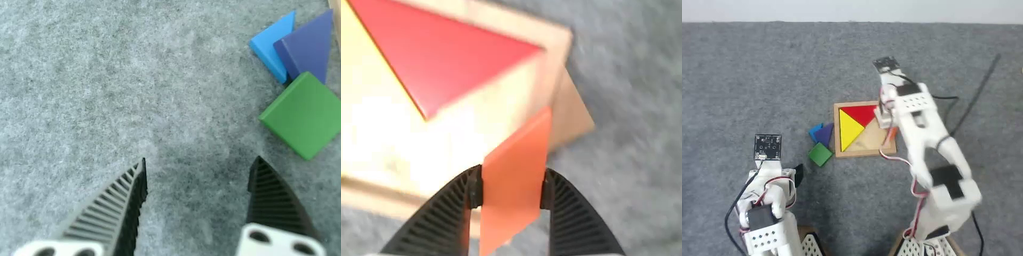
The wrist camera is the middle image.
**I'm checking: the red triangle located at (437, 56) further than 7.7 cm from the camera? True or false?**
True.

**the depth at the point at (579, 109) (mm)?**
141 mm.

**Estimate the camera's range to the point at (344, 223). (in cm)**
17.2 cm.

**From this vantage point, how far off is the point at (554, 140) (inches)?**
5.7 in.

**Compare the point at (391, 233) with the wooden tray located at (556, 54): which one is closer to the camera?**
The wooden tray located at (556, 54).

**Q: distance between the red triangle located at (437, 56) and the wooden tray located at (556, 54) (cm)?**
5.9 cm.

